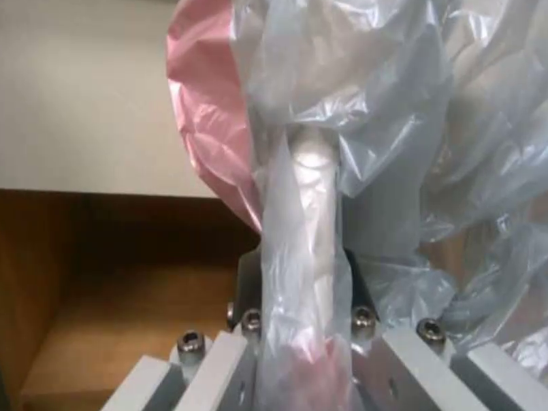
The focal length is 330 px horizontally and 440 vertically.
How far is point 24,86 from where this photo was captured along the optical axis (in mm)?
265

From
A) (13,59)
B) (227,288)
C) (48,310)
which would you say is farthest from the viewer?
(227,288)

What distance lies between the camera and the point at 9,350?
14.48 inches

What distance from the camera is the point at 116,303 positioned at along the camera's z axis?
20.05 inches

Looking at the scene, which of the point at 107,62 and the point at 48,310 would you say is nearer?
the point at 107,62

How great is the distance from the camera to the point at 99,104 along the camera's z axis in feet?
0.92

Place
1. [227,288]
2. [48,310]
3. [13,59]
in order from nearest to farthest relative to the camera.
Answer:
[13,59], [48,310], [227,288]

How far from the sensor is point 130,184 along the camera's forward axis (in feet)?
1.02

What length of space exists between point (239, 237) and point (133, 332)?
25.1cm

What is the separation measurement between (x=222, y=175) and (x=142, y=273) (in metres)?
0.48

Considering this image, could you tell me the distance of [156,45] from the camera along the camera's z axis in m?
0.27

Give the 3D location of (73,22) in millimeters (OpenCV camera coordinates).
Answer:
(-156, -107, 255)

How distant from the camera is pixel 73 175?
298 millimetres

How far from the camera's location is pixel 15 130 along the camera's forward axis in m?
0.28

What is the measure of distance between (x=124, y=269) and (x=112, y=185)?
29.3cm

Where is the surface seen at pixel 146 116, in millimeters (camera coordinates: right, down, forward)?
(-113, -58, 291)

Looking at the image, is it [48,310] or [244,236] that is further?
[244,236]

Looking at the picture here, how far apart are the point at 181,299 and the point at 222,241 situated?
0.14 metres

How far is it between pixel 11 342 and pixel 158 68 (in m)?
0.31

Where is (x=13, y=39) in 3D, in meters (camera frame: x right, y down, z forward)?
(-0.202, -0.097, 0.252)

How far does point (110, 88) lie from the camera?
0.28 m

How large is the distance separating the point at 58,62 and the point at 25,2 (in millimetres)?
36

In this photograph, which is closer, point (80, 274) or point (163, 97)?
point (163, 97)
